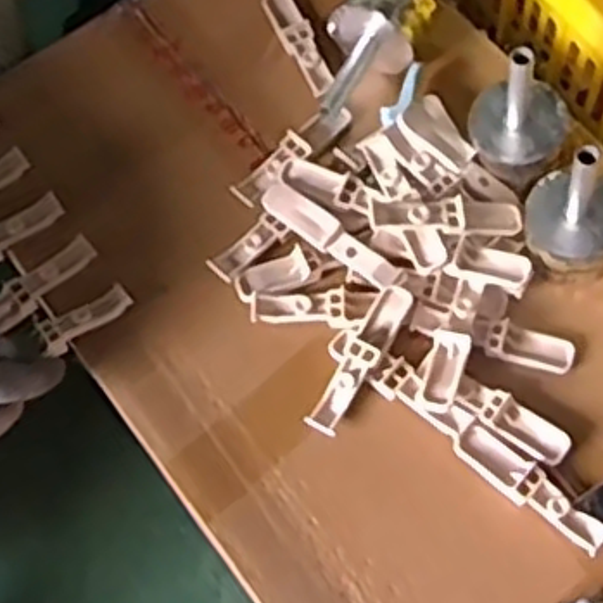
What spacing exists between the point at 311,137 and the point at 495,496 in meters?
0.272

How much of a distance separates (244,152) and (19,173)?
5.86 inches

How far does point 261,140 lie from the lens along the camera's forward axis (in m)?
0.682

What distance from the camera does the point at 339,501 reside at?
566 mm

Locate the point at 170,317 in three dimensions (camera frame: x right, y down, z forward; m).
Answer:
(-0.082, 0.010, 0.622)

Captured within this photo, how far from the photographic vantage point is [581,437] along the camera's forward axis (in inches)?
22.40

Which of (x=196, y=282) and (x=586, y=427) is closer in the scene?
(x=586, y=427)

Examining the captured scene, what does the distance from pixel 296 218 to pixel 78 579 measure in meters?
0.448

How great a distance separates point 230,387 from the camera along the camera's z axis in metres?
0.601

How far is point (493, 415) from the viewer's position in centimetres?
57.0

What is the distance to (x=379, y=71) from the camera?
2.281 ft

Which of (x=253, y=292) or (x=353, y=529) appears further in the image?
(x=253, y=292)

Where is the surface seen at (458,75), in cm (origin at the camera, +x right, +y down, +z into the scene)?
(11.0, -15.7, 69.1)

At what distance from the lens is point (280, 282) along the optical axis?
62.6 centimetres

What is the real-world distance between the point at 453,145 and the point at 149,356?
0.766 feet

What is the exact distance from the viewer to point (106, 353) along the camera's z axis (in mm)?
609

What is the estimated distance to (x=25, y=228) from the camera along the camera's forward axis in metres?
0.653

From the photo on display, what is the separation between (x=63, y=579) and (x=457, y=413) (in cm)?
48.3

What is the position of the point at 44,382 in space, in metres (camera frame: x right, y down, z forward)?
(-0.152, 0.049, 0.592)

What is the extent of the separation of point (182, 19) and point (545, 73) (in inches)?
10.88
